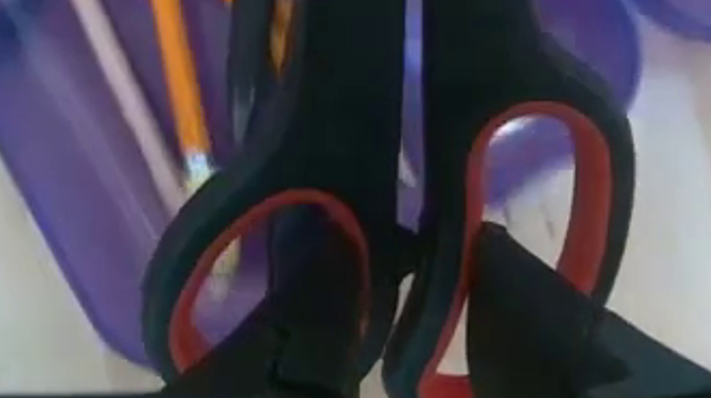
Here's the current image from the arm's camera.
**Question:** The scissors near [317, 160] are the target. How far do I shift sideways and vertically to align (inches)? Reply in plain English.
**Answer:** Along its own axes, the gripper should go toward the scissors near [317, 160] by 0.5 inches left and 0.8 inches up.

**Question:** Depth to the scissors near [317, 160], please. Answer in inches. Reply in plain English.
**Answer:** From where the picture was taken, the scissors near [317, 160] are about 3.6 inches away.

